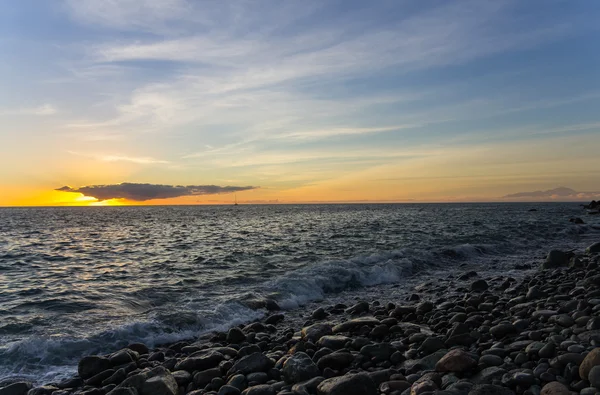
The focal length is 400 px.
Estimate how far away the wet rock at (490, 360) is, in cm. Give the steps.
Opposite edges: (478, 360), (502, 360)
Real size ~ 37.6 cm
Size in pixels = 502 - 478 = 24 px
Depth = focal length * real size / size in pixels = 400 * 37.6 / 24 = 626.7 cm
